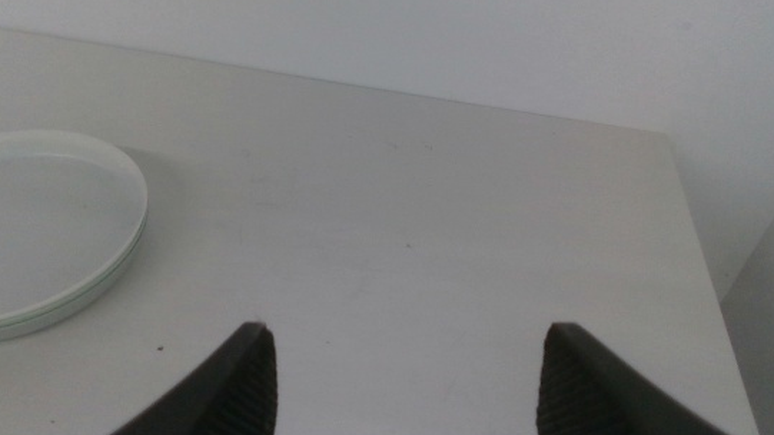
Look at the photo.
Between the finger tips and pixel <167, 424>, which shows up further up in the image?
The finger tips are further up in the image.
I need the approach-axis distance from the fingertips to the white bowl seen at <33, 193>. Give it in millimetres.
338 millimetres in the pointing direction.
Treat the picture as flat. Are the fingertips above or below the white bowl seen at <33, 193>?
In the picture, the fingertips are below the white bowl seen at <33, 193>.
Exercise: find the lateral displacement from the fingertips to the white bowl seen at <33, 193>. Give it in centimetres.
About 25.7 centimetres left, I think.
